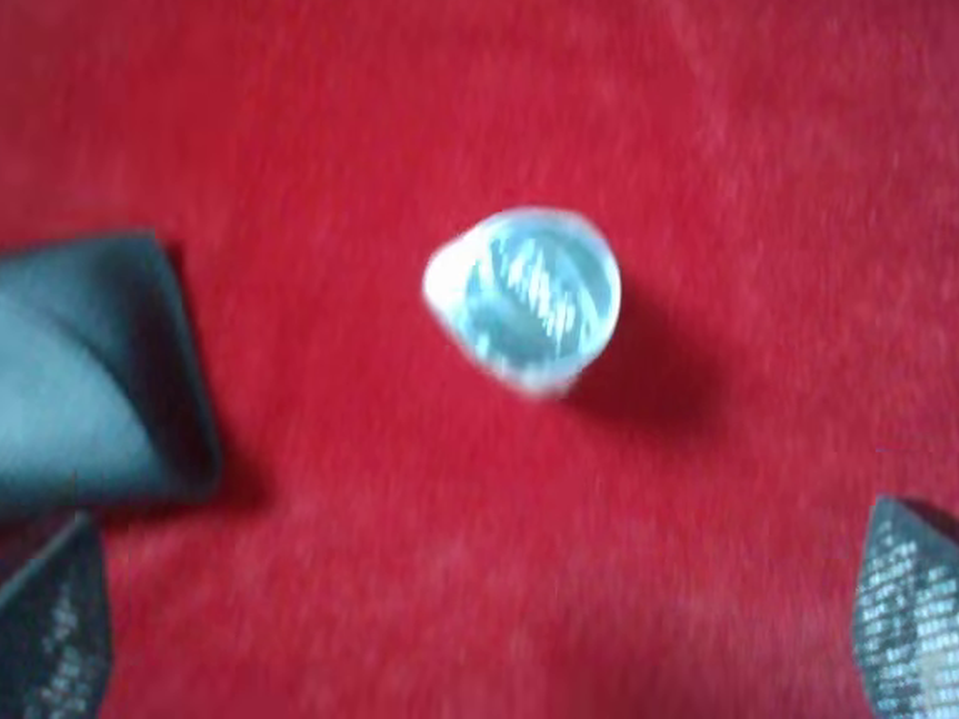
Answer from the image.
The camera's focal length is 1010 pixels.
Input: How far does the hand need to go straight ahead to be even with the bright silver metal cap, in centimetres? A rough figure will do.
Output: about 8 cm
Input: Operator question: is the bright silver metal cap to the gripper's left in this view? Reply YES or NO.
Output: NO
